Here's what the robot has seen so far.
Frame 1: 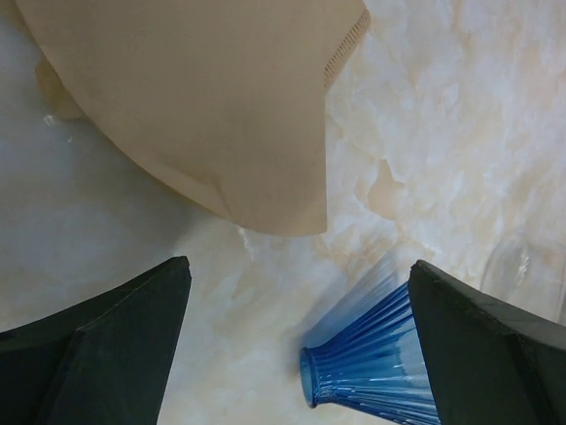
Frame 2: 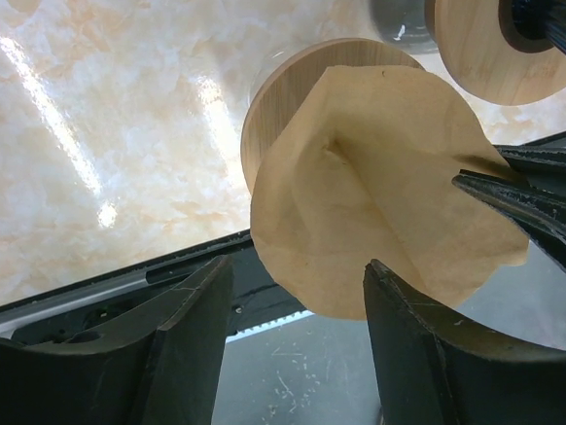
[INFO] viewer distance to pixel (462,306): 536 mm.
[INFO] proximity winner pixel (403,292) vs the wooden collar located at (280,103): Pixel (403,292).
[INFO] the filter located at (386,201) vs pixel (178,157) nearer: The filter located at (386,201).
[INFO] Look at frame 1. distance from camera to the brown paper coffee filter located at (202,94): 148 mm.
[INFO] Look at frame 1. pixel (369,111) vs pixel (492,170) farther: Pixel (492,170).
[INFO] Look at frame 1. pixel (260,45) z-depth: 157 mm.
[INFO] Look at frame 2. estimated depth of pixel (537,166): 131 mm.
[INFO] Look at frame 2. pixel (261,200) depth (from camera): 145 mm.
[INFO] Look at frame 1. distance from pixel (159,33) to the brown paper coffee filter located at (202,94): 25 mm.
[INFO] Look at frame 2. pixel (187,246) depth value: 395 mm.
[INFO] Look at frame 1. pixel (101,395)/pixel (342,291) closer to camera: Pixel (101,395).
